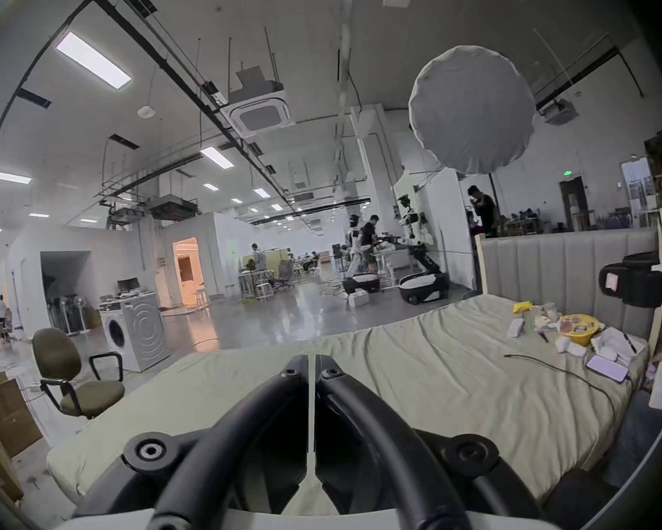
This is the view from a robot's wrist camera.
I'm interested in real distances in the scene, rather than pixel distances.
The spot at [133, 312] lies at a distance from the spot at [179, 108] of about 5.1 metres.
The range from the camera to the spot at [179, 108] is 3.9 metres.
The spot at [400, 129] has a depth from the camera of 6.5 metres.
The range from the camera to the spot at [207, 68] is 3.1 metres.
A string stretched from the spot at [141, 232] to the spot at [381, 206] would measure 7.8 metres.
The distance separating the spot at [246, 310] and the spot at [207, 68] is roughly 5.6 metres.
